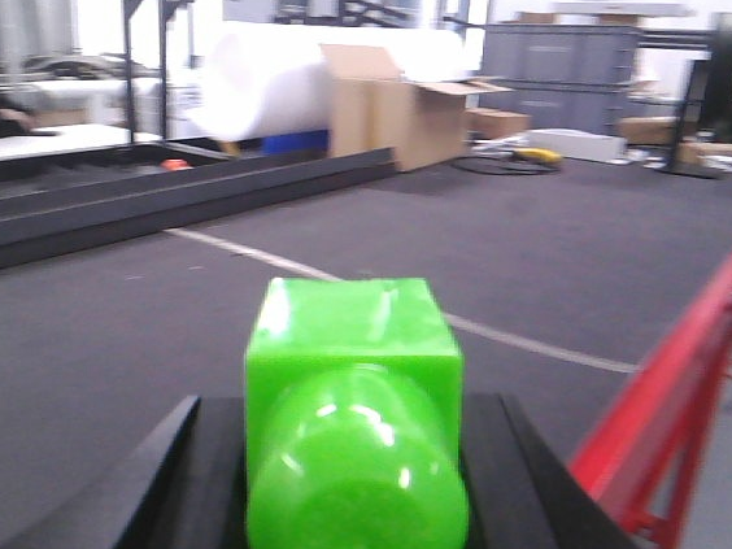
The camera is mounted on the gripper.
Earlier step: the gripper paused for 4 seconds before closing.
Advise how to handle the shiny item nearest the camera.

Grip it firmly but gently by its sides, since its glossy surface may be slippery.

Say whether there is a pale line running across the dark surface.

Yes, there is.

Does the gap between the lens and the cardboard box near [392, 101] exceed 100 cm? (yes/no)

Yes.

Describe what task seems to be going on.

The gripper seems to be picking up or moving a glossy green object.

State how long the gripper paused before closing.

4 seconds

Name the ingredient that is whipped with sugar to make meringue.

Egg whites

